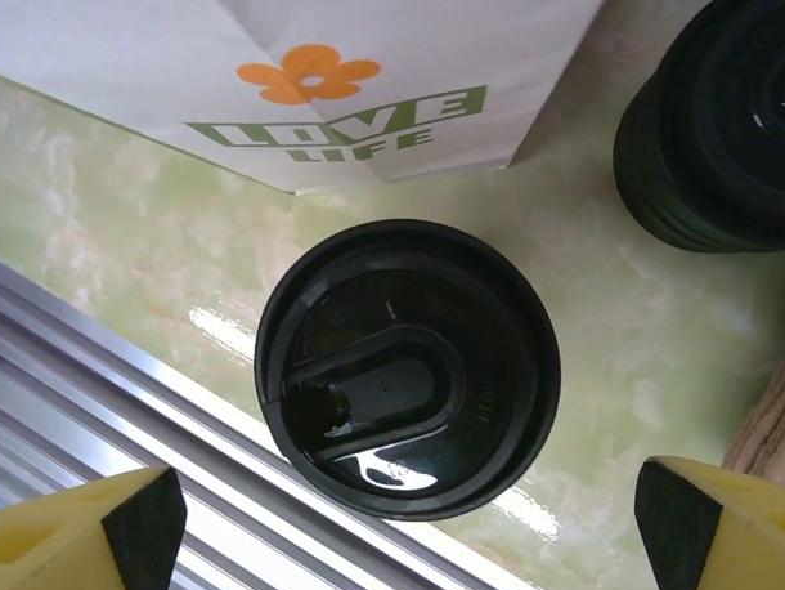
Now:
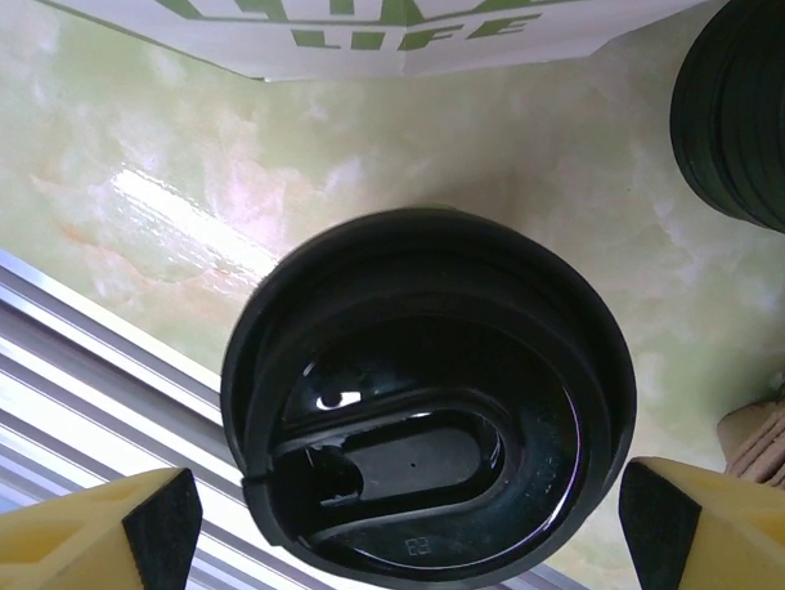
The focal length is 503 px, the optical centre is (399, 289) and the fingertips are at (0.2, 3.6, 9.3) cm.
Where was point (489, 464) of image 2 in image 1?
[441, 388]
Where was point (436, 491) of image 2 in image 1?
[404, 413]
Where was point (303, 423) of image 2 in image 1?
[307, 361]
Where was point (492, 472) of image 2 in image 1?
[444, 394]
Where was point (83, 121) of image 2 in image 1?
[170, 225]
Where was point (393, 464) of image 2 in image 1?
[371, 390]
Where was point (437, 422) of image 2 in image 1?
[401, 353]
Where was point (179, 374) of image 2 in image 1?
[235, 433]
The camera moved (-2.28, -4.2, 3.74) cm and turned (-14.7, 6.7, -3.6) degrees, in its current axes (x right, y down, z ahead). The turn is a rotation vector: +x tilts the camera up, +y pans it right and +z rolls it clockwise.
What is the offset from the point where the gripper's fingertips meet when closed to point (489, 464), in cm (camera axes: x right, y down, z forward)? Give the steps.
Same point in image 1: (441, 388)
Lens distortion: small
Without the rotation = (441, 388) rotated by (14.7, -6.7, 3.6) degrees = (379, 258)
Parallax in y = 258 - 464 = -206 px
Pixels from centre = 258 - 289 = -31 px
Depth = (focal length * move down - pixels from centre * move ahead) / parallax = (503 * (-4.2) - (-31) * 3.74) / (-206) = (-2112.6 - (-115.94)) / (-206) = -1996.66 / (-206) = 9.7 cm
Right of the camera = (x - centre x) * depth / focal length = (489 - 399) * 9.7 / 503 = 1.7 cm
Down from the camera = (y - centre y) * depth / focal length = (464 - 289) * 9.7 / 503 = 3.4 cm
Offset = (right, down, depth) - fingertips = (1.7, 3.4, 9.7) - (0.2, 3.6, 9.3) = (1.5, -0.2, 0.4) cm
Between the fingers? yes
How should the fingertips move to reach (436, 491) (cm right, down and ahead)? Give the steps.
Same point in image 1: (404, 413)
Lens distortion: small
Without the rotation = (404, 413) rotated by (14.7, -6.7, 3.6) degrees = (342, 280)
Parallax in y = 280 - 491 = -211 px
Pixels from centre = 280 - 289 = -9 px
Depth = (focal length * move down - pixels from centre * move ahead) / parallax = (503 * (-4.2) - (-9) * 3.74) / (-211) = (-2112.6 - (-33.66)) / (-211) = -2078.94 / (-211) = 9.9 cm
Right of the camera = (x - centre x) * depth / focal length = (436 - 399) * 9.9 / 503 = 0.7 cm
Down from the camera = (y - centre y) * depth / focal length = (491 - 289) * 9.9 / 503 = 4.0 cm
Offset = (right, down, depth) - fingertips = (0.7, 4.0, 9.9) - (0.2, 3.6, 9.3) = (0.5, 0.4, 0.6) cm
Between the fingers? yes
